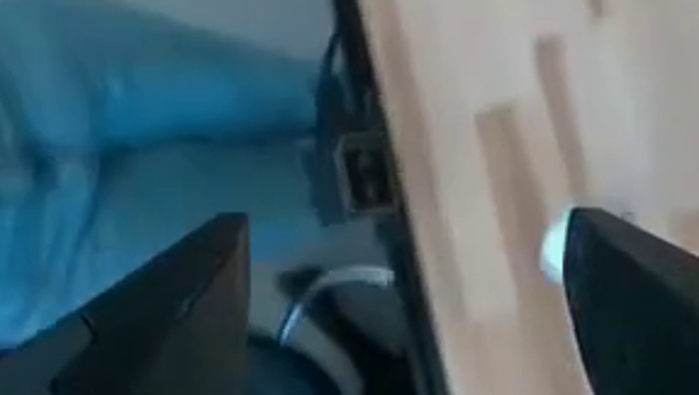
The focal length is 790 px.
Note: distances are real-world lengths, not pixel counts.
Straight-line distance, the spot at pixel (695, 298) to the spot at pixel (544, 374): 14 inches.
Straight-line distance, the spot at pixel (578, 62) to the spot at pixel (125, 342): 14 inches.
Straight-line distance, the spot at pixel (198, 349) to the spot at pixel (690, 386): 2 inches.
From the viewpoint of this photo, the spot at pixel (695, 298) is 3 inches away.
